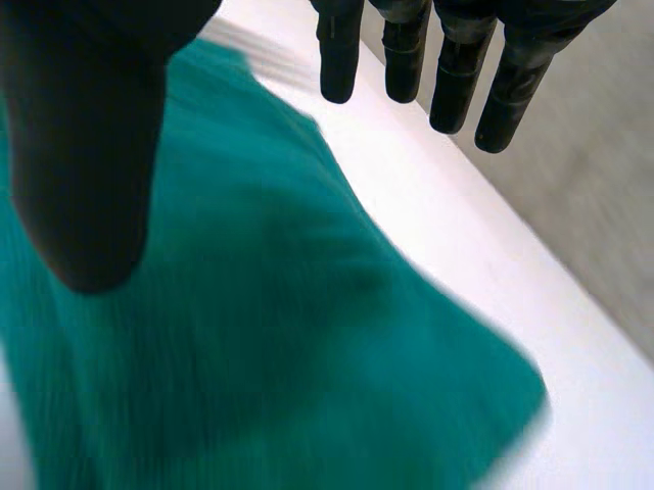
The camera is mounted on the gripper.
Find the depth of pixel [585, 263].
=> 556 mm
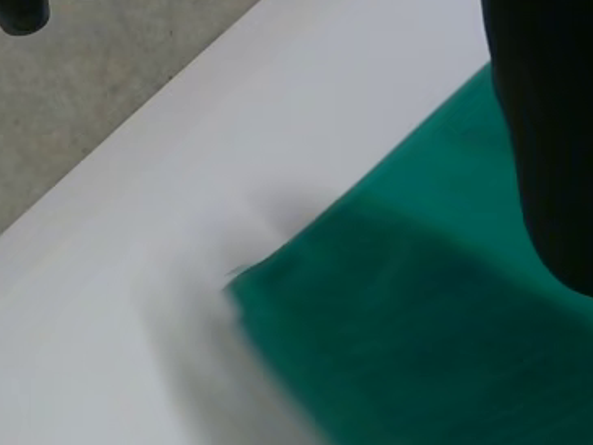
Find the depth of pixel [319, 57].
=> 470 mm
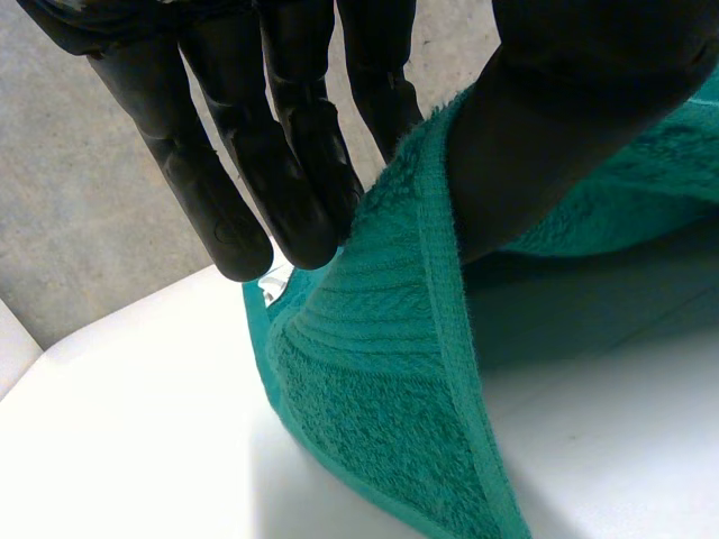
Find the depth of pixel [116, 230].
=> 620 mm
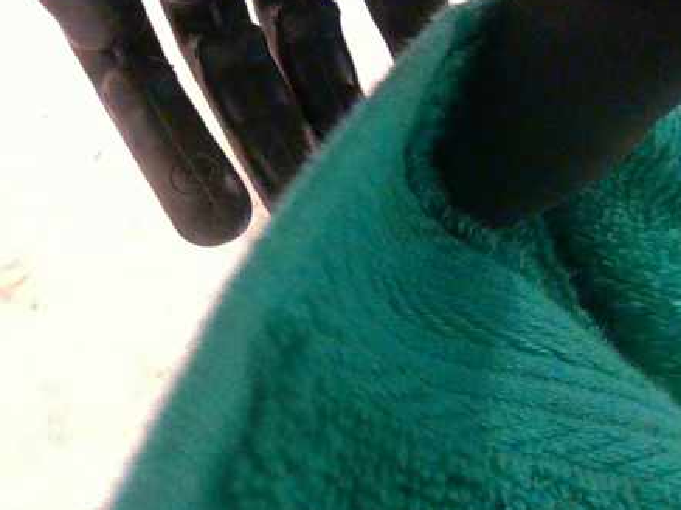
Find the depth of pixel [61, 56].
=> 623 mm
